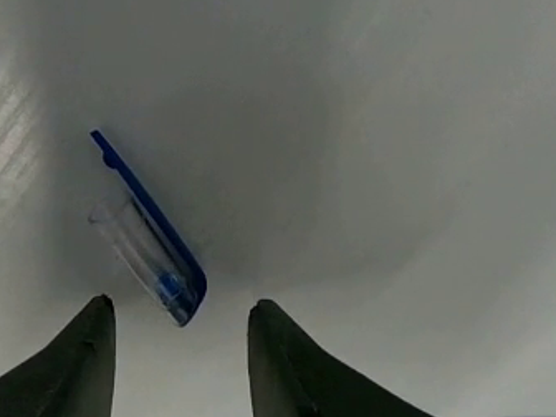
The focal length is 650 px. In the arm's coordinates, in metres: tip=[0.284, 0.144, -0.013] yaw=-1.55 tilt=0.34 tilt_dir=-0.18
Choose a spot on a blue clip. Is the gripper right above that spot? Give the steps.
Blue clip: pixel (177, 288)
Spot straight below the gripper: (178, 296)
Error right in the picture ≈ 0.000 m
Error up in the picture ≈ 0.002 m
Picture right, in the arm's axes = (cos(yaw), sin(yaw)) = (cos(-1.55), sin(-1.55)) = (0.021, -1.000)
Picture up, in the arm's axes = (-sin(yaw), cos(yaw)) = (1.000, 0.021)
Move = error right × picture right + error up × picture up = 0.000 × (0.021, -1.000) + 0.002 × (1.000, 0.021) = (0.002, 0.000) m
Target = tip + move = (0.284, 0.144) + (0.002, 0.000) = (0.286, 0.144) m
Length of the move = √(0.002² + 0.000²) = 0.002 m
Lined up (within 0.02 m)? 0.002 < 0.02, so yes
